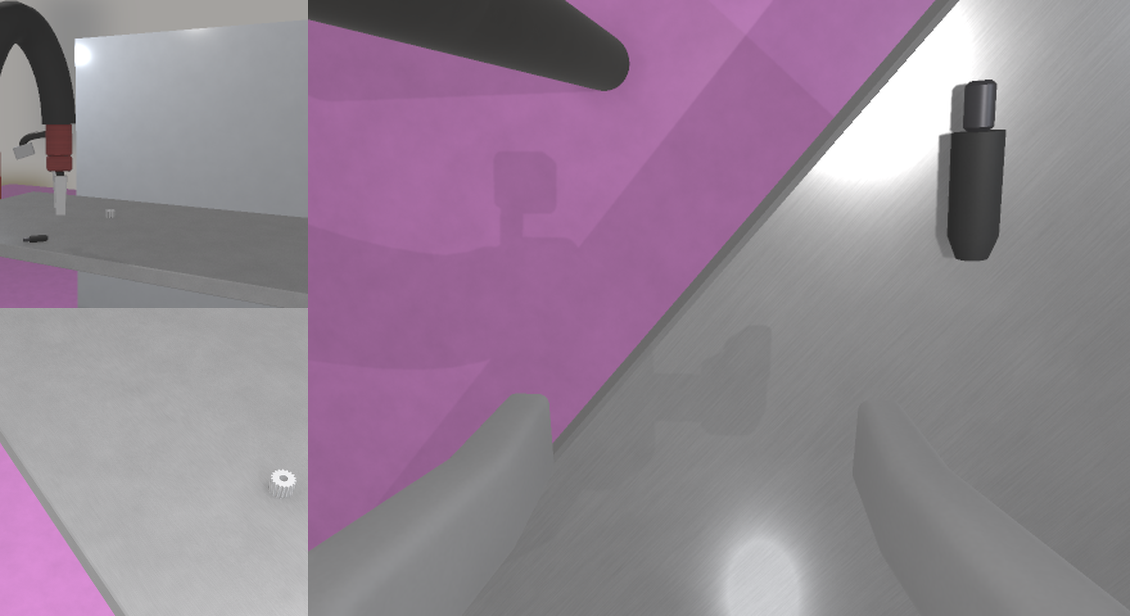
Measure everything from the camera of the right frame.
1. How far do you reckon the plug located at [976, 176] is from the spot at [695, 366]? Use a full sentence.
The straight-line distance between the plug located at [976, 176] and the spot at [695, 366] is 10.7cm.
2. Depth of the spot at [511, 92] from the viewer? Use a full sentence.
The spot at [511, 92] is at a depth of 100.7cm.
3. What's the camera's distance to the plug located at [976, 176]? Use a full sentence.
The plug located at [976, 176] has a depth from the camera of 17.1cm.
